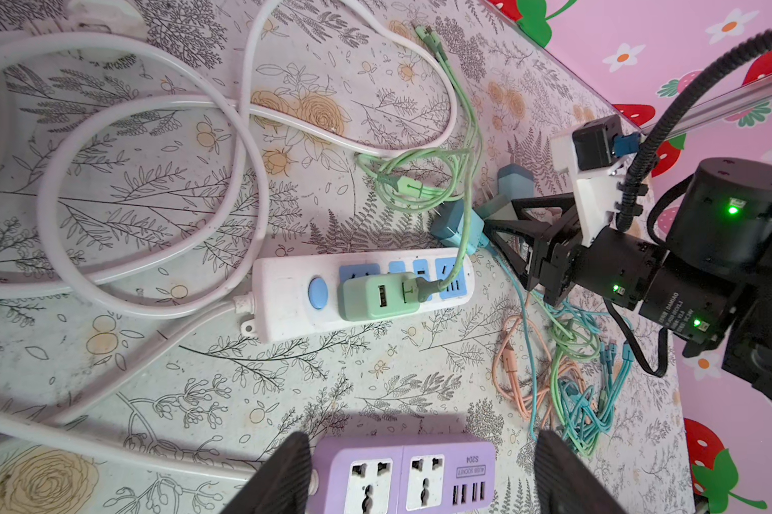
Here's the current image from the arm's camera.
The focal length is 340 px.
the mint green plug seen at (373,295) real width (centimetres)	2.5
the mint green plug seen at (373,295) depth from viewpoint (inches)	8.1
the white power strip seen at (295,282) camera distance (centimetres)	22.2
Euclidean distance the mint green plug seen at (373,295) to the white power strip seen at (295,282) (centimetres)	5.6
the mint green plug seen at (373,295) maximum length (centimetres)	4.7
